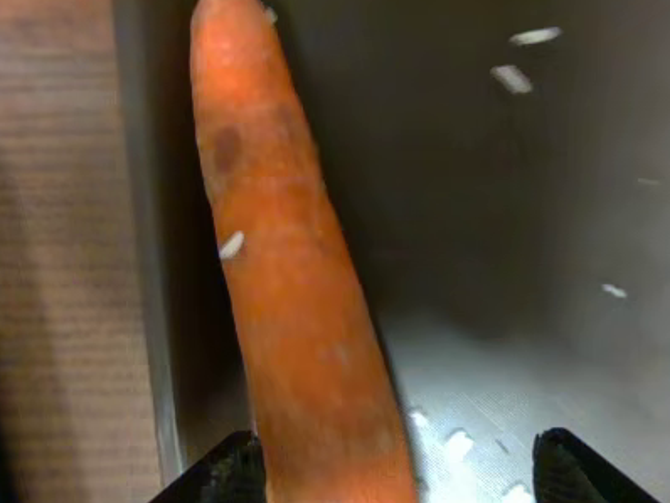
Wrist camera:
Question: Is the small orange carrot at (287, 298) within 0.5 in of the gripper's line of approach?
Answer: nope

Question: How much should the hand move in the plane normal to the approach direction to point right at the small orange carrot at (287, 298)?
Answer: left 17 mm, then up 28 mm

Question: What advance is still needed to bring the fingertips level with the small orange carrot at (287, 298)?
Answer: about 7 mm

